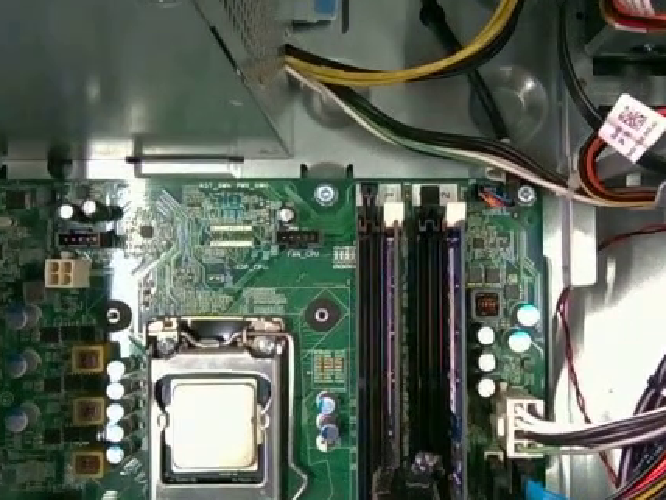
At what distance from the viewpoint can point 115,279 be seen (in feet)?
0.746

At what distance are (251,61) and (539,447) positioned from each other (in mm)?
144

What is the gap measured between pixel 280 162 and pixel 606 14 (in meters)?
0.122

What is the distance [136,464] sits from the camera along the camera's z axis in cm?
22.2

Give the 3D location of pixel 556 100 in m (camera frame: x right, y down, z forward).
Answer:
(0.086, -0.057, 0.233)

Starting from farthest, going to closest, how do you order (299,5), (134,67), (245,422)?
(299,5), (245,422), (134,67)

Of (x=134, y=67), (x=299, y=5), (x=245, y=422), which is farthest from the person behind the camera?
(x=299, y=5)

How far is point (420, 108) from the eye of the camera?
0.236 metres

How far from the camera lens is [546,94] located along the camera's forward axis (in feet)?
0.765

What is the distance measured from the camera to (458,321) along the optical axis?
0.201m

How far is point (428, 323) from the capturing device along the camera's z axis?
0.213 m

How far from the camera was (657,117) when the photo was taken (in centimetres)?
14.1

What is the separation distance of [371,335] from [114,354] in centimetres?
9.2

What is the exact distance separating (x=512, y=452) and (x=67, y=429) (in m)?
0.156

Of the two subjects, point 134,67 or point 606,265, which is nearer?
point 134,67

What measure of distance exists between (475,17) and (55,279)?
18.3cm

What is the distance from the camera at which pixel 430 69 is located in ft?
0.617

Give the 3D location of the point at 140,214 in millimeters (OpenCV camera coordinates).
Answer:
(-70, -13, 228)

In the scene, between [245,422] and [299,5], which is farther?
[299,5]

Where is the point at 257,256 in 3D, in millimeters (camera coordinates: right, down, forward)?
(-27, 2, 226)

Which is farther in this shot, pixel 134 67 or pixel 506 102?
pixel 506 102

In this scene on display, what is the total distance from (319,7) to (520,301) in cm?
13.6

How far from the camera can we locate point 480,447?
0.715ft
